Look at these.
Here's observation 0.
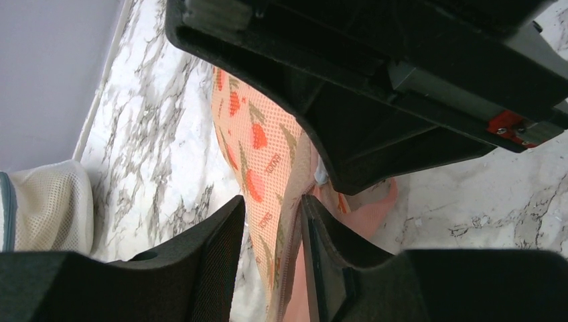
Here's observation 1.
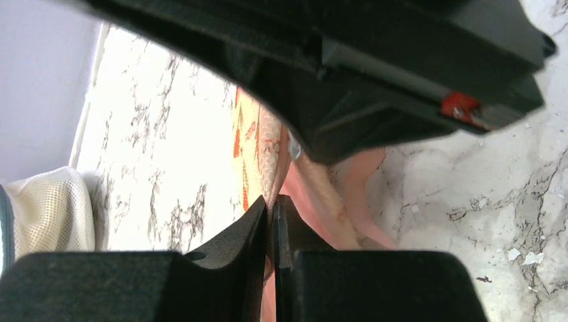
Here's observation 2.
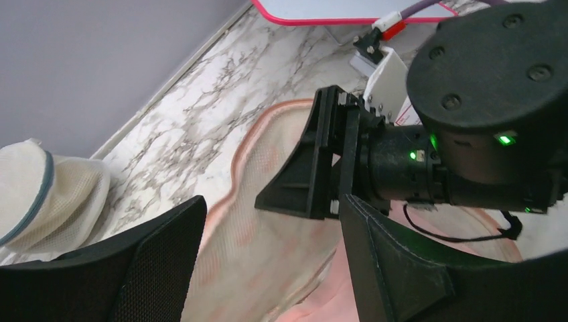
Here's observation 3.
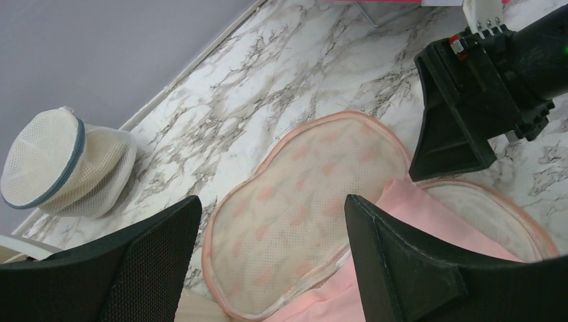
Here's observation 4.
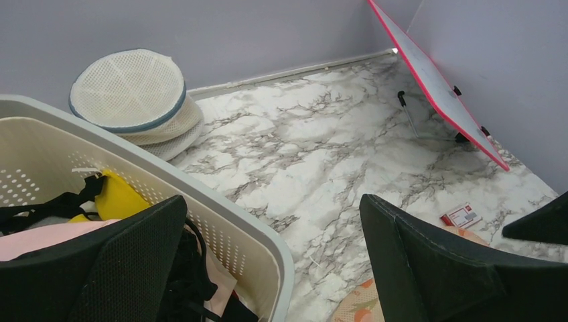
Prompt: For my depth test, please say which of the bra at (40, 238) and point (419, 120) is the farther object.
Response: Point (419, 120) lies farther out.

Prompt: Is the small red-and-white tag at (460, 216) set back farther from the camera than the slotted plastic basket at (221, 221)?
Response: Yes.

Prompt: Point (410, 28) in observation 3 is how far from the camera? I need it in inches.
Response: I'd estimate 18.5 inches.

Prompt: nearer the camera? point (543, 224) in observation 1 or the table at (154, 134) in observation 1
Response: Looks like point (543, 224) in observation 1.

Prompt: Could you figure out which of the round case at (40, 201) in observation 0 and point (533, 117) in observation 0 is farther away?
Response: The round case at (40, 201) in observation 0 sits farther back.

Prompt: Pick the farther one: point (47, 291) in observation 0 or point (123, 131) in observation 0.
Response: Point (123, 131) in observation 0 is further.

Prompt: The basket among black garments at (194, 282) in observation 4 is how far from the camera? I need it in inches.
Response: Roughly 11.0 inches from the viewpoint.

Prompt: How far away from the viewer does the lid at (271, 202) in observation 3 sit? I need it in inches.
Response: Approximately 16.2 inches.

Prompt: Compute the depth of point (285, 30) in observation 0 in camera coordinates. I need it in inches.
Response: It's about 2.4 inches away.

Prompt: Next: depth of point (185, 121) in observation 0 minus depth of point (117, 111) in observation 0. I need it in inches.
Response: I'd say -3.5 inches.

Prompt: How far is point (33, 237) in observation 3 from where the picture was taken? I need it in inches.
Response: Point (33, 237) in observation 3 sits about 21.8 inches away.

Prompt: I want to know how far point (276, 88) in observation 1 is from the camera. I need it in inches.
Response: Estimated at 3.6 inches.

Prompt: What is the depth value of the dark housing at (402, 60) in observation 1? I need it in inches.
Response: Roughly 2.0 inches from the viewpoint.

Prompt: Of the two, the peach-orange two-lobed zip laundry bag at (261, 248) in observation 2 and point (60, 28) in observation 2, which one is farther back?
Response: Point (60, 28) in observation 2 is the more distant one.

